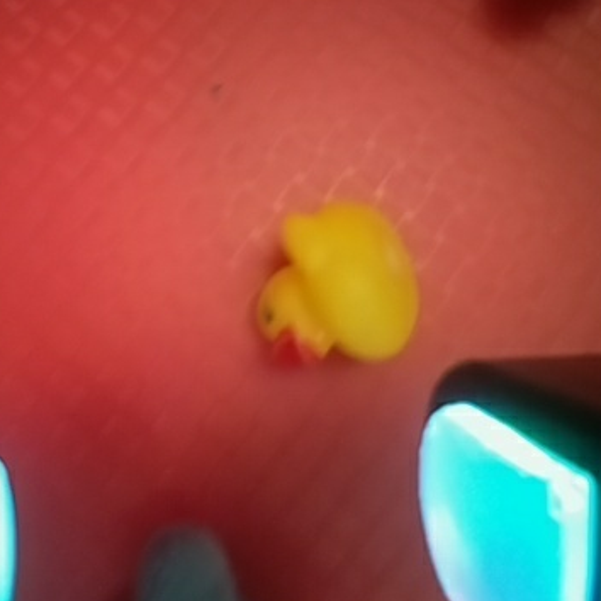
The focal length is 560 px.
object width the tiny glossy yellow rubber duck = 28 mm.
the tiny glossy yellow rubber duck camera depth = 101 mm.
